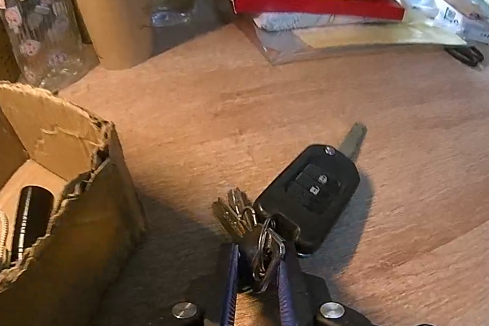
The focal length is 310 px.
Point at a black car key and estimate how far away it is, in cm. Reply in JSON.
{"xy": [306, 199], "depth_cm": 13.9}
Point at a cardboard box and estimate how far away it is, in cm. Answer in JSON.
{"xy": [1, 138], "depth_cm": 14.5}
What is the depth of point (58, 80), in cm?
21.3
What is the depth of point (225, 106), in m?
0.21
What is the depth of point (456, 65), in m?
0.27
